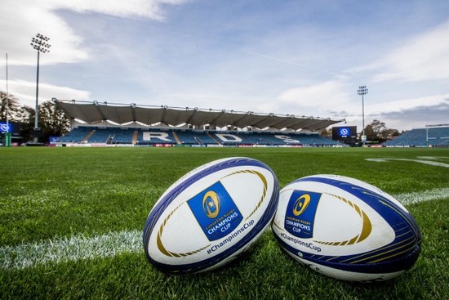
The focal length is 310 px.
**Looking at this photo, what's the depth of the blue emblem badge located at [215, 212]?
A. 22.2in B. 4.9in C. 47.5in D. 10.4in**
A

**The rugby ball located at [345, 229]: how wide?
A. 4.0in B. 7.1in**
B

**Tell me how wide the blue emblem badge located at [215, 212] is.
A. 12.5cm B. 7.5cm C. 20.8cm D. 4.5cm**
B

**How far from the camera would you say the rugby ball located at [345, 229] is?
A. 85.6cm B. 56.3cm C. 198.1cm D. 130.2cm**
B

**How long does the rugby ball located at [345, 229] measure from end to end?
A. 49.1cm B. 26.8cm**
B

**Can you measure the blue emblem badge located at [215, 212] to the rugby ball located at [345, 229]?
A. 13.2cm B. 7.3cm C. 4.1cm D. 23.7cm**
D

